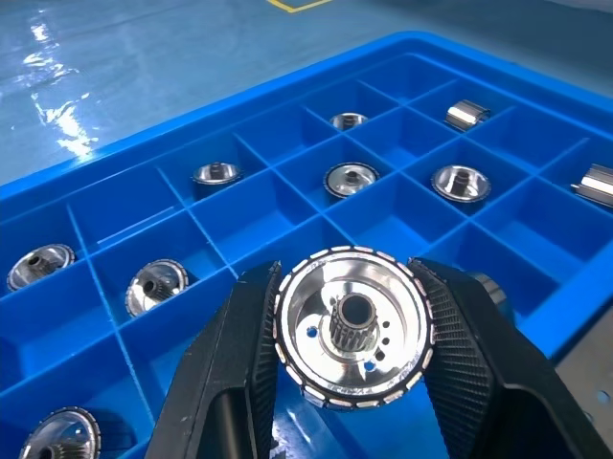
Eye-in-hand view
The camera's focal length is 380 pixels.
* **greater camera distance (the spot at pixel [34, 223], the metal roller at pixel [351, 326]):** the spot at pixel [34, 223]
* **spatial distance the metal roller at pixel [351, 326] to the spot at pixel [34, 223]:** 8 in
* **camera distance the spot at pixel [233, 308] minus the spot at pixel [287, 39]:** -15 in
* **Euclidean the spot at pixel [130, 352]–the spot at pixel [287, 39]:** 17 in
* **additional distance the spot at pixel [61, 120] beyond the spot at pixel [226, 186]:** 6 in
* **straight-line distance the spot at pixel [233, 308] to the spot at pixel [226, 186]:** 6 in
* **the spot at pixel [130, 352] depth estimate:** 6 in
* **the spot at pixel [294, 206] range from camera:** 9 in
